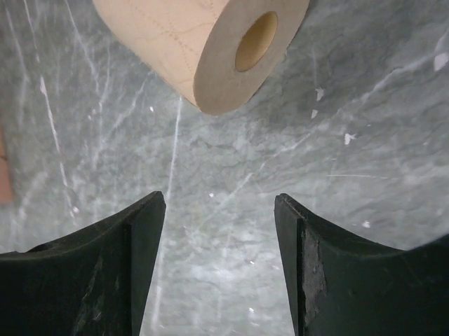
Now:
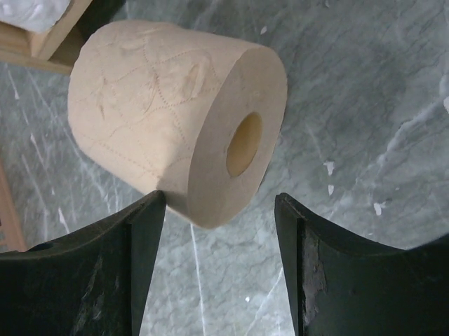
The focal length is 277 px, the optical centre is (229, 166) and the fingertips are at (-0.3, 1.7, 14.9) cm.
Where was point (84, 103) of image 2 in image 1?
out of view
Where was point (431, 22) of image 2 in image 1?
out of view
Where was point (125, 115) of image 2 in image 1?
out of view
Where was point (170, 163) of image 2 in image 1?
[193, 26]
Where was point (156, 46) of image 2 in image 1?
out of view
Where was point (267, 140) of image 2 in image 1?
[274, 51]
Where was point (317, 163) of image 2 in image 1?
[310, 87]
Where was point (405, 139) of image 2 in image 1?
[391, 84]
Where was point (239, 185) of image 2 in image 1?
[239, 82]
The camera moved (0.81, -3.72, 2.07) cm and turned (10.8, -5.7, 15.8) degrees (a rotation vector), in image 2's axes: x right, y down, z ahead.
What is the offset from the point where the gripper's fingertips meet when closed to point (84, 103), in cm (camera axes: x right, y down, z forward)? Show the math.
Match in image 1: out of view, so can't triangulate
Estimated depth ≈ 16.0 cm
Right of the camera = (x - centre x) × depth / focal length = (84 - 229) × 16.0 / 277 = -8.4 cm
Down from the camera = (y - centre y) × depth / focal length = (103 - 166) × 16.0 / 277 = -3.6 cm
Offset = (right, down, depth) - fingertips = (-8.4, -3.6, 16.0) - (-0.3, 1.7, 14.9) = (-8.1, -5.3, 1.1) cm
Between the fingers? no
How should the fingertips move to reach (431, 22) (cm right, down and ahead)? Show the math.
Match in image 1: out of view, so can't triangulate
Estimated depth ≈ 16.2 cm
Right of the camera ≈ 12.0 cm
Down from the camera ≈ -8.6 cm
Offset = (right, down, depth) - fingertips = (12.0, -8.6, 16.2) - (-0.3, 1.7, 14.9) = (12.3, -10.3, 1.3) cm
Between the fingers? no
